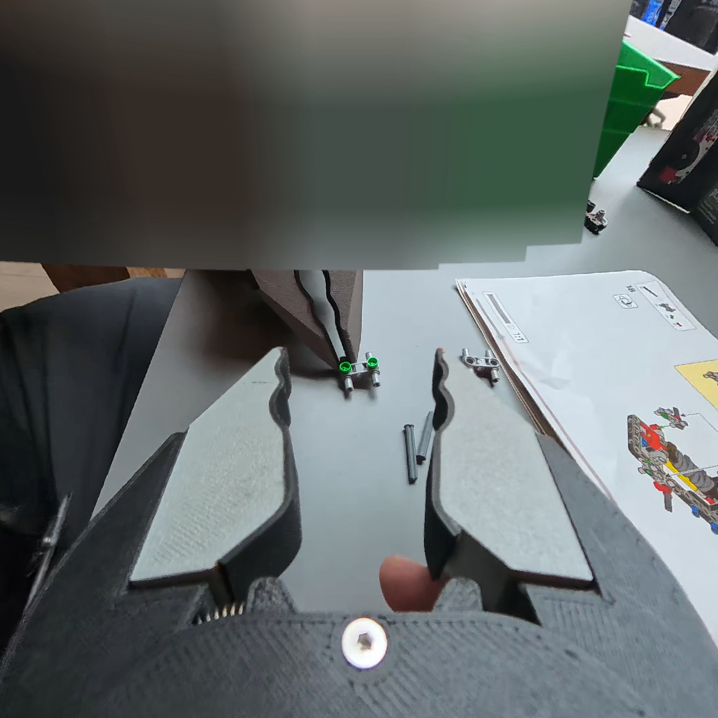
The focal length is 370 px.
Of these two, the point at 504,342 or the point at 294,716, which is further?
the point at 504,342

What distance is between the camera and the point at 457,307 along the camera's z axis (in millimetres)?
281

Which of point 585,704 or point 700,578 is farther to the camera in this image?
point 700,578

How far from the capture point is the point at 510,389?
9.30 inches

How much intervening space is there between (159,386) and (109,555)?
159 mm

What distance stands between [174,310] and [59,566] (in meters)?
0.20

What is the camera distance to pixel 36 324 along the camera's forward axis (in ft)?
1.10

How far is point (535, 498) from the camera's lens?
0.239 ft

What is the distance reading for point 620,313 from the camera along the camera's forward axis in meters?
0.30

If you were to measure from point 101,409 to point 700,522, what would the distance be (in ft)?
1.30

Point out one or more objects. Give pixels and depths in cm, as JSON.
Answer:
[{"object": "green bin", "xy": [630, 96], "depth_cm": 39.1}]

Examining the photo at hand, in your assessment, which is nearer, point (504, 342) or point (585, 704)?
point (585, 704)

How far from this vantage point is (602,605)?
2.16 inches

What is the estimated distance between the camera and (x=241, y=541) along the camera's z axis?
6.4 centimetres

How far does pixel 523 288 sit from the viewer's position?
30.3 cm

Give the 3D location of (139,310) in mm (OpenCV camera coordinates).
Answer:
(-208, -45, 361)

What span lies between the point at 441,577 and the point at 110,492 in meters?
0.15

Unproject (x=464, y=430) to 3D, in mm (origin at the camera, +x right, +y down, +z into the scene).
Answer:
(27, 18, 93)
